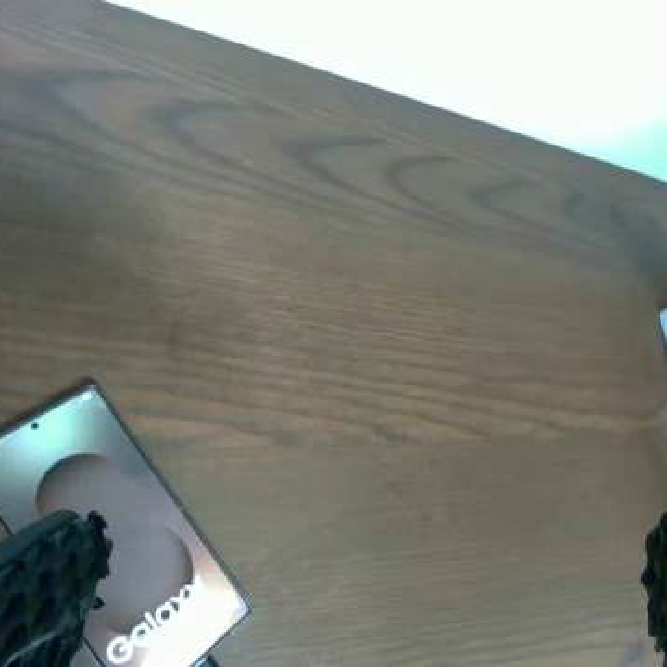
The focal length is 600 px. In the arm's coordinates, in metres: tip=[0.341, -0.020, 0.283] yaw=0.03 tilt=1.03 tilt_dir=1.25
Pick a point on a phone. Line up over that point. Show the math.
Phone: at (65, 462)
Where the gripper would land: (102, 609)
Offset right in the picture ~ -0.034 m
Offset up in the picture ~ 0.072 m
Picture right, in the arm's axes = (cos(yaw), sin(yaw)) = (cos(0.03), sin(0.03)) = (1.000, 0.030)
Picture up, in the arm's axes = (-sin(yaw), cos(yaw)) = (-0.030, 1.000)
Move = offset right * picture right + offset up * picture up = -0.034 * (1.000, 0.030) + 0.072 * (-0.030, 1.000) = (-0.036, 0.071) m
Target = tip + move = (0.341, -0.020) + (-0.036, 0.071) = (0.305, 0.051) m
Length of the move = sqrt((-0.036)**2 + 0.071**2) = 0.080 m
Lined up to begin with (within 0.02 m)? 0.080 >= 0.02, so no
